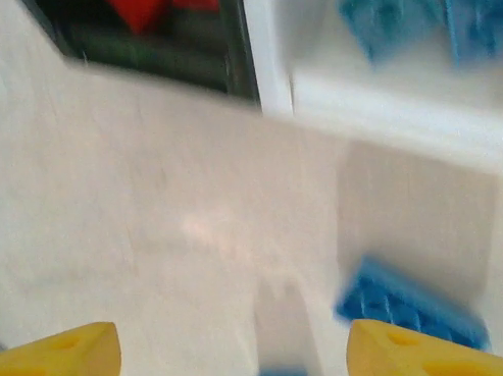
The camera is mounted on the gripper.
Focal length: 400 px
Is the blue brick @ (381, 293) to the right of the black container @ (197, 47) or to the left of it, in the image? right
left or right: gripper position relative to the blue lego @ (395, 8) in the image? left
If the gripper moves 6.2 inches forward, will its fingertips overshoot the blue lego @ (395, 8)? Yes.
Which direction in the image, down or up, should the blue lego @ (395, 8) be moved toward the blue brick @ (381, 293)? down
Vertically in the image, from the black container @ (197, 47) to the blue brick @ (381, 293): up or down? down
